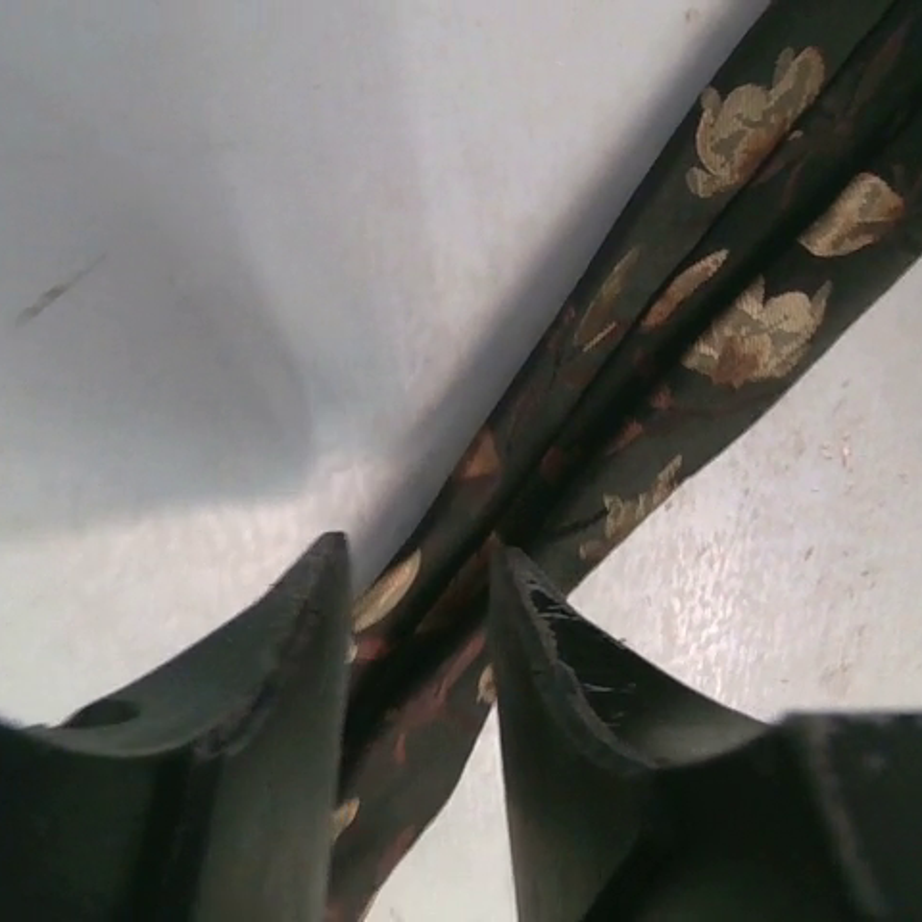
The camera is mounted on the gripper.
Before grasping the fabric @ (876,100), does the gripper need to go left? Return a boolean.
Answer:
false
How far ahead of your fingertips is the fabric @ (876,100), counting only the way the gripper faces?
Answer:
6.7 cm
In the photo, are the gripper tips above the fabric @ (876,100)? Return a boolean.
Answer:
false
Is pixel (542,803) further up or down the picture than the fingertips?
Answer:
down
